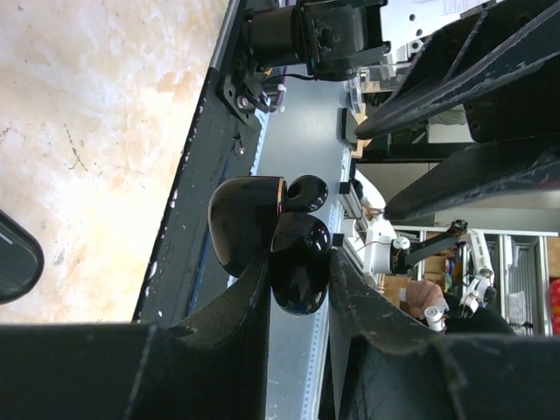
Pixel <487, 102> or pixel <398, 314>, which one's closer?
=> Pixel <398, 314>.
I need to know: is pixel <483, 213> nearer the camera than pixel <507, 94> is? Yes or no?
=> No.
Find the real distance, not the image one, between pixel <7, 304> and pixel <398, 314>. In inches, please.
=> 8.6 in.
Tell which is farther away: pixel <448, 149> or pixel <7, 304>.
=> Pixel <448, 149>.
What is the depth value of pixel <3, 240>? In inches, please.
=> 7.4 in.
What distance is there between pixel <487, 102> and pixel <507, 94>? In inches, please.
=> 0.4 in.
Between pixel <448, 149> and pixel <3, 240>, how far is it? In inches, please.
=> 176.5 in.
